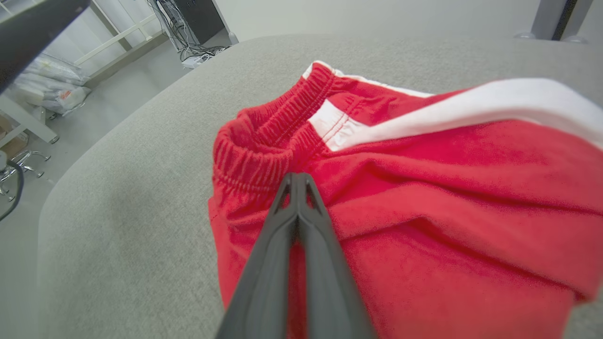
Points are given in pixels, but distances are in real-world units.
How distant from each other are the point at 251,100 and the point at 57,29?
0.532ft

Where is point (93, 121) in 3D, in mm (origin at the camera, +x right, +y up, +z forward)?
(-1540, 330, 1690)

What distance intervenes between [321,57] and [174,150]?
0.713ft

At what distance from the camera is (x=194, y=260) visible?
15.2 cm

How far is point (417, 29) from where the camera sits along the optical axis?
50.1 centimetres

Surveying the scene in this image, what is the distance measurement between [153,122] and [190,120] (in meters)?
0.07

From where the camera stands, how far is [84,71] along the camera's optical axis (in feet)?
6.97

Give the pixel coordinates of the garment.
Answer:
[424, 188]

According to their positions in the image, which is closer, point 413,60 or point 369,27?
point 413,60

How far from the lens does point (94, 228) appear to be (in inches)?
8.25

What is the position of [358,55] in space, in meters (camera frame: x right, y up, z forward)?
(0.072, 0.135, 0.283)

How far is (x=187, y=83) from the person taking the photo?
387 mm

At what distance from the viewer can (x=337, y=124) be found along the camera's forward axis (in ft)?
0.45

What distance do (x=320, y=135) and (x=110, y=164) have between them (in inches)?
11.00

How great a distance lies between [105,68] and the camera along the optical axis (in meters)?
2.23

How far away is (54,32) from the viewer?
14.5 cm

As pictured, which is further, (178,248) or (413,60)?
(413,60)

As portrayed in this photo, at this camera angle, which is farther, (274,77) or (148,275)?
(274,77)
